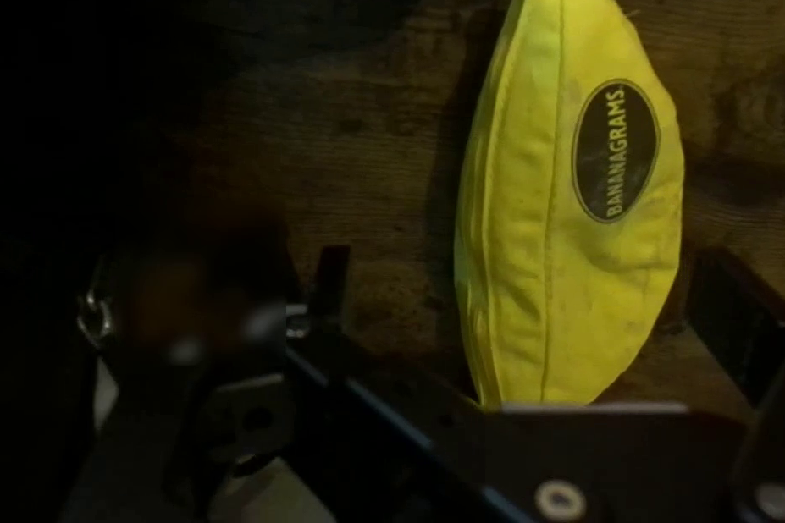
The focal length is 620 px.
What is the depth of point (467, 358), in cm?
27.8
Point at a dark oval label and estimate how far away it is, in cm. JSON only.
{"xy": [616, 128], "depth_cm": 21.5}
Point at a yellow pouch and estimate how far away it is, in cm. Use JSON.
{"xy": [571, 177], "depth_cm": 22.0}
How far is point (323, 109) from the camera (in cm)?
26.1
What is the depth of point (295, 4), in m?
0.25
